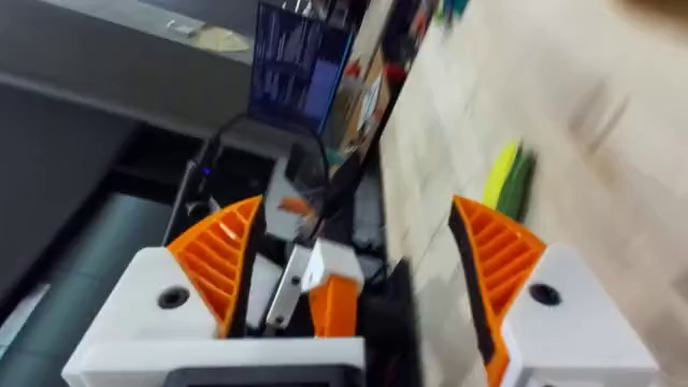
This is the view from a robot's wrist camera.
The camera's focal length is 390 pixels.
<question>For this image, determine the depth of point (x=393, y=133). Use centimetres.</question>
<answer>84.9</answer>
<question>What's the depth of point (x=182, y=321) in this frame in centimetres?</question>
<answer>10.6</answer>
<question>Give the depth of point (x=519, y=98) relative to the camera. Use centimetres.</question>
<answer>40.2</answer>
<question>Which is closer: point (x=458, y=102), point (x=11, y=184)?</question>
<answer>point (x=458, y=102)</answer>
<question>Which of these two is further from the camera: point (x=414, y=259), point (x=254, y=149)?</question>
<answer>point (x=254, y=149)</answer>
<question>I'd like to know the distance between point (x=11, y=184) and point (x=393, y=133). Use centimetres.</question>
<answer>307.1</answer>
